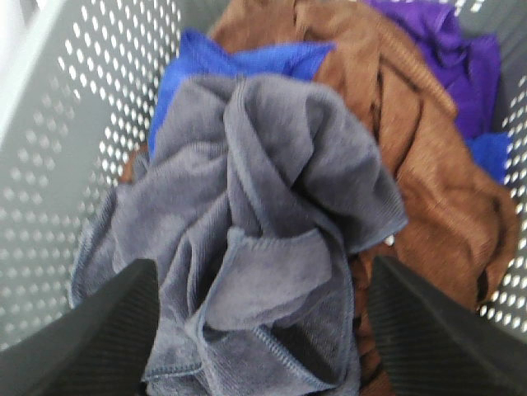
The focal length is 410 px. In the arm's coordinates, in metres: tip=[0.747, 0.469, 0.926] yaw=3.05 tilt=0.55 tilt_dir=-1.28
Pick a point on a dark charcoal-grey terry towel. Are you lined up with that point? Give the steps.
Dark charcoal-grey terry towel: pixel (263, 206)
Where the gripper would land: (287, 272)
Error right in the picture: about -0.018 m
Error up in the picture: about 0.030 m
Picture right, in the arm's axes = (cos(yaw), sin(yaw)) = (cos(3.05), sin(3.05)) = (-0.996, 0.091)
Picture up, in the arm's axes = (-sin(yaw), cos(yaw)) = (-0.091, -0.996)
Move = error right * picture right + error up * picture up = -0.018 * (-0.996, 0.091) + 0.030 * (-0.091, -0.996) = (0.015, -0.032) m
Target = tip + move = (0.747, 0.469) + (0.015, -0.032) = (0.762, 0.437) m
Length of the move = sqrt(0.015^2 + (-0.032)^2) = 0.035 m
Lined up (within 0.02 m)? 0.035 >= 0.02, so no
